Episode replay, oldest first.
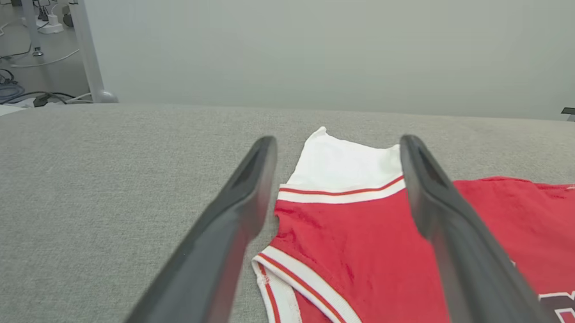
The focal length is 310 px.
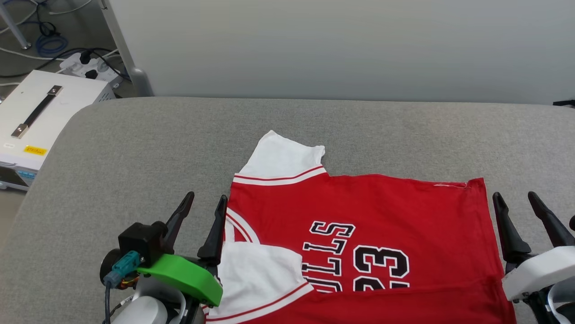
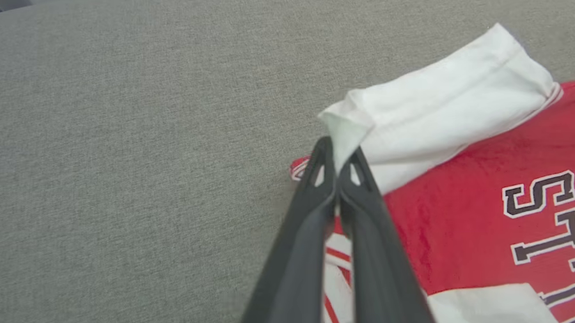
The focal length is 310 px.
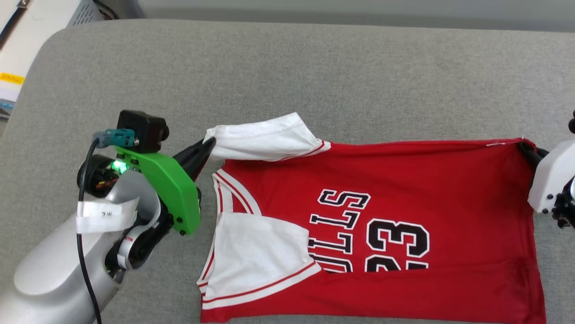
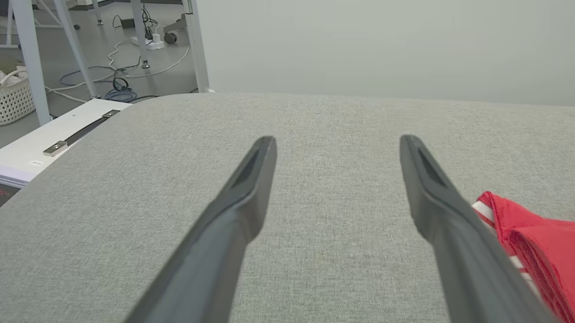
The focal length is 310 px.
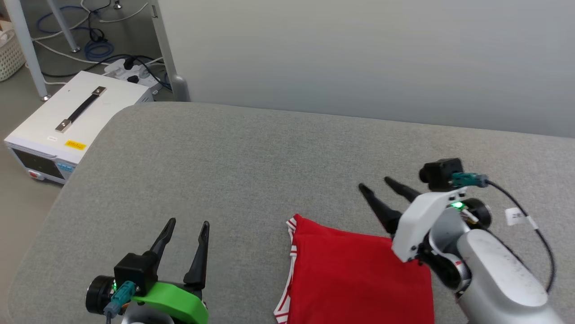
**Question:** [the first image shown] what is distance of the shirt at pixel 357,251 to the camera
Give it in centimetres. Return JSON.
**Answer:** {"estimate_cm": 26.9}

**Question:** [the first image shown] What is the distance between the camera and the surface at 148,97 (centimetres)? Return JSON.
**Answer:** {"estimate_cm": 71.1}

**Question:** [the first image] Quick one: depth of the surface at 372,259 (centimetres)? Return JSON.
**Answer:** {"estimate_cm": 26.4}

